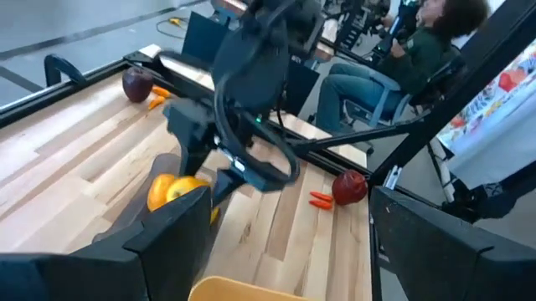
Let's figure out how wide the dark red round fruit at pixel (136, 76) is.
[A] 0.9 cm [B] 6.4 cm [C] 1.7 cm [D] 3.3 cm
B

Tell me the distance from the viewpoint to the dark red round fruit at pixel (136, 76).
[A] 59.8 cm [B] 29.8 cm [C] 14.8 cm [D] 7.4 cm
A

